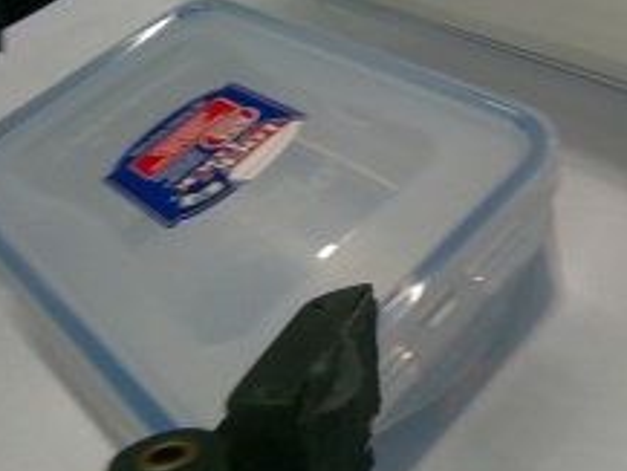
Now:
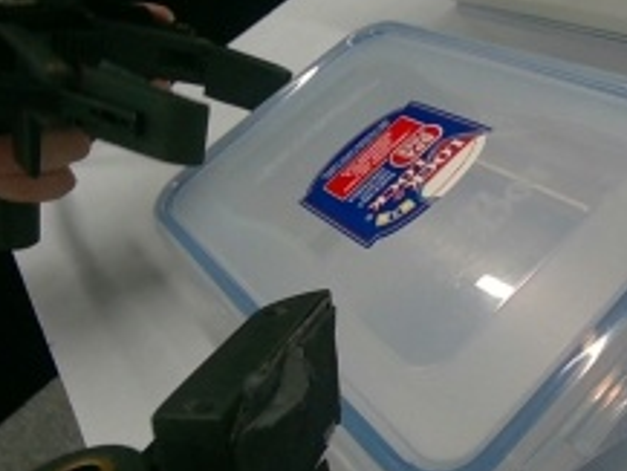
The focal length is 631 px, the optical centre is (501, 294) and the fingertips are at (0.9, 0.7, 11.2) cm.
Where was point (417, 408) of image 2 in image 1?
[208, 388]
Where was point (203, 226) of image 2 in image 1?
out of view
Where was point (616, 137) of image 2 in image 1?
[421, 130]
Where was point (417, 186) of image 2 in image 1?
[226, 168]
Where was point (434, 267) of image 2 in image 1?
[236, 249]
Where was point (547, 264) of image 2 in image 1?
[343, 249]
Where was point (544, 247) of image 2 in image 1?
[342, 233]
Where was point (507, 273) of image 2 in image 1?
[303, 257]
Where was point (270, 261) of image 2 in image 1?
[65, 239]
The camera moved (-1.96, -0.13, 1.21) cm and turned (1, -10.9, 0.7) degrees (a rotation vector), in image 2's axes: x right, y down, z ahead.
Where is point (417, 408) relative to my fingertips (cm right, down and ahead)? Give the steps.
Match in image 1: (208, 388)
Lens distortion: small
Corrected for the turn = (208, 388) rotated by (-1, 10.9, -0.7) degrees = (344, 395)
Disparity in x = 344 - 417 = -73 px
Pixels from centre = 344 - 501 = -157 px
Depth = (focal length · move right - pixels from centre · move ahead) / disparity = (631 · (-1.96) - (-157) · 1.21) / (-73) = (-1236.76 - (-189.97)) / (-73) = -1046.79 / (-73) = 14.3 cm
Right of the camera = (x - centre x) · depth / focal length = (417 - 501) · 14.3 / 631 = -1.9 cm
Down from the camera = (y - centre y) · depth / focal length = (408 - 294) · 14.3 / 631 = 2.6 cm
From the fingertips = (right, down, depth) - fingertips = (-1.9, 2.6, 14.3) - (0.9, 0.7, 11.2) = (-2.8, 1.9, 3.1) cm
Between the fingers? no
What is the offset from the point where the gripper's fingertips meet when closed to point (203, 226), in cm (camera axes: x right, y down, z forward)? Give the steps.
Match in image 1: out of view, so can't triangulate
Estimated depth ≈ 21.2 cm
Right of the camera = (x - centre x) · depth / focal length = (203 - 501) · 21.2 / 631 = -10.0 cm
Down from the camera = (y - centre y) · depth / focal length = (226 - 294) · 21.2 / 631 = -2.3 cm
From the fingertips = (right, down, depth) - fingertips = (-10.0, -2.3, 21.2) - (0.9, 0.7, 11.2) = (-10.9, -3.0, 10.0) cm
Between the fingers? no
